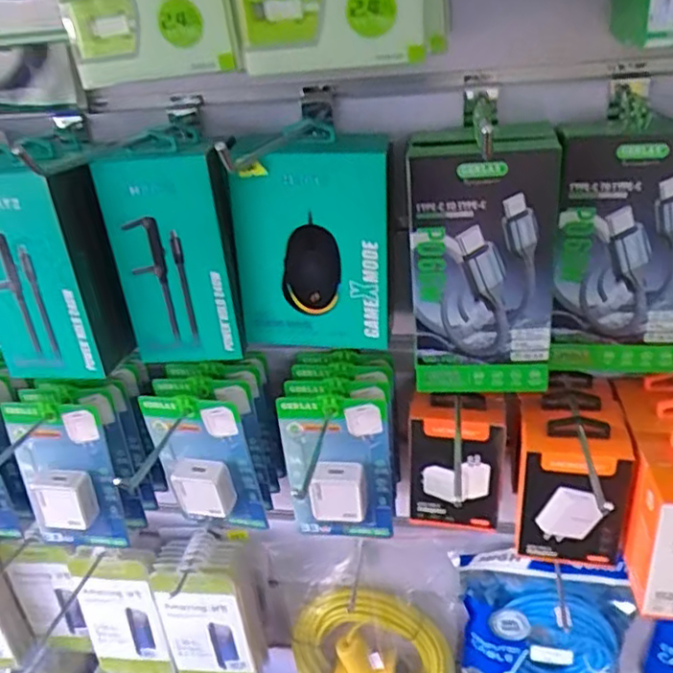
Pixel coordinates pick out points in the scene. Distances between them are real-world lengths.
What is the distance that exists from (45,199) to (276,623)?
54.1 cm

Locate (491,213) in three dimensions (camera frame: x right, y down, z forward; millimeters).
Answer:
(97, -77, 417)

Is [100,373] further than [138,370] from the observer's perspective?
No

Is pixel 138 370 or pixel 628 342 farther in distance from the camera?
pixel 138 370

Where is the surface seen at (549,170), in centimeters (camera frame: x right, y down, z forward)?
(12.9, -10.1, 40.3)

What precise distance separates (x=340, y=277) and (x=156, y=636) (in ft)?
1.562

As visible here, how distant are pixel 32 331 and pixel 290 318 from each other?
0.193 meters

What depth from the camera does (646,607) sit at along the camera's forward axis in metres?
0.436

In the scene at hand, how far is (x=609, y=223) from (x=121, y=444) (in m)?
0.424

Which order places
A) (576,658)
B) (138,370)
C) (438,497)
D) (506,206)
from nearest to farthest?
(506,206), (438,497), (138,370), (576,658)

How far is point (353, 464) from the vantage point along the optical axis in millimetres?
531

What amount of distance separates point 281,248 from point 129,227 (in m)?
0.110

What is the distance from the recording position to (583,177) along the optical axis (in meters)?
0.415

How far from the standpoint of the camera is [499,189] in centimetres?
40.8

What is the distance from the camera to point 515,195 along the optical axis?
0.408 metres

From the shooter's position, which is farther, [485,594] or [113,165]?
[485,594]

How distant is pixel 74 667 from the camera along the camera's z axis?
79.4cm

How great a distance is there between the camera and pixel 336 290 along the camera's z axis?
495 millimetres

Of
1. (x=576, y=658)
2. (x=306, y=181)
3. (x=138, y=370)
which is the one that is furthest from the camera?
(x=576, y=658)

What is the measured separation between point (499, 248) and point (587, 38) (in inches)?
16.85

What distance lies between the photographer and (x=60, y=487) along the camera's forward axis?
0.538 m

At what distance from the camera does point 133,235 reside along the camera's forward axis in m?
0.480

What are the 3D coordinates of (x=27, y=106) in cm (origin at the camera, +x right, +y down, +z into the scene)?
(-22.1, -16.4, 47.5)
